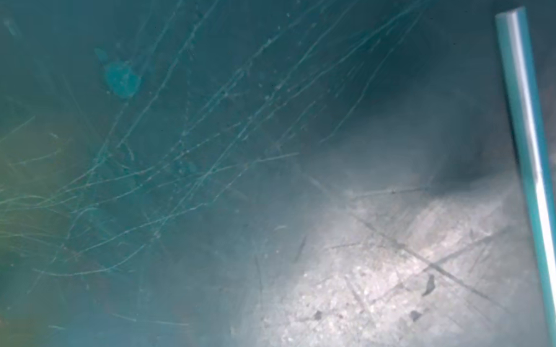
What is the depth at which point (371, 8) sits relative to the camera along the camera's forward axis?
113 mm

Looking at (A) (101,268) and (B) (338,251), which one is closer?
(B) (338,251)

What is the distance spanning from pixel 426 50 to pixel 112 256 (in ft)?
0.450

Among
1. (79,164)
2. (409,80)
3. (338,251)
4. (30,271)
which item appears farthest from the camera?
(30,271)

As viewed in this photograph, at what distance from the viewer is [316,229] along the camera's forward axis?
0.457 feet

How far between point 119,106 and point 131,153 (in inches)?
0.61

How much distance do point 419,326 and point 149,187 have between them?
0.106 m

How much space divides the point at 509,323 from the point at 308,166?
0.081m

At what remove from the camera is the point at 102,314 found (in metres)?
0.186

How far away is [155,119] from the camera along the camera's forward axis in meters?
0.147

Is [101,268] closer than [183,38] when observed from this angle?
No

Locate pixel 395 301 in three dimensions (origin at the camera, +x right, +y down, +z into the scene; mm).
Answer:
(41, 40, 138)

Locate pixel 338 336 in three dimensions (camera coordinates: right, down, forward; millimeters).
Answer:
(23, 55, 150)

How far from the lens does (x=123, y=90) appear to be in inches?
5.81

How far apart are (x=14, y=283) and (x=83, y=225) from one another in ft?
0.176

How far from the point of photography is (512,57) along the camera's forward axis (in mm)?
104

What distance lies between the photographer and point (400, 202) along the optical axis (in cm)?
12.6

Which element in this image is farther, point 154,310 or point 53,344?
point 53,344

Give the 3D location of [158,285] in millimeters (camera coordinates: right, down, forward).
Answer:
(-45, 41, 170)

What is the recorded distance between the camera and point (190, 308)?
6.64 inches

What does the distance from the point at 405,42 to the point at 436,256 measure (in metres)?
0.062

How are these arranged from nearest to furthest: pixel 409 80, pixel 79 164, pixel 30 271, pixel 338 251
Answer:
pixel 409 80
pixel 338 251
pixel 79 164
pixel 30 271

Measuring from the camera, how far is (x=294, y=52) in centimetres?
12.4
